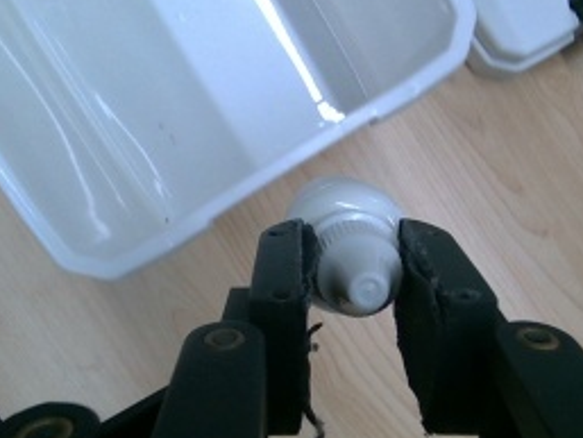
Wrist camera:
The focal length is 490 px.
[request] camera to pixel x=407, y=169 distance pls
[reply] Roughly 30.6 cm.
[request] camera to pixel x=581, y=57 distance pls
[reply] Roughly 30.8 cm.
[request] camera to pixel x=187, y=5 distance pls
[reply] Roughly 30.0 cm.
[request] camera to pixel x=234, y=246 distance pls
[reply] Roughly 30.4 cm.
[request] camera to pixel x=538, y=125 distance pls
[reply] Roughly 30.8 cm.
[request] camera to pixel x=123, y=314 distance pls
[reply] Roughly 30.3 cm.
